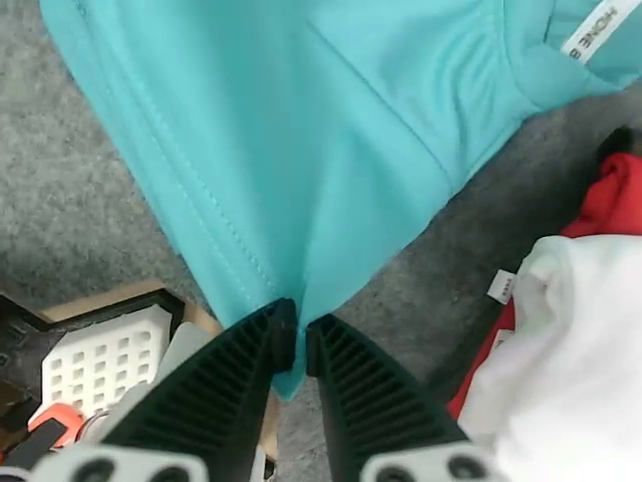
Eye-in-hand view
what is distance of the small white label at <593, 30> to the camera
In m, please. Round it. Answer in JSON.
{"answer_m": 0.16}

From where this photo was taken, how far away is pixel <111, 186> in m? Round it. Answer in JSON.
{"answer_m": 0.20}

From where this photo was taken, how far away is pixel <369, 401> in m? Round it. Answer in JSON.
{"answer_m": 0.09}

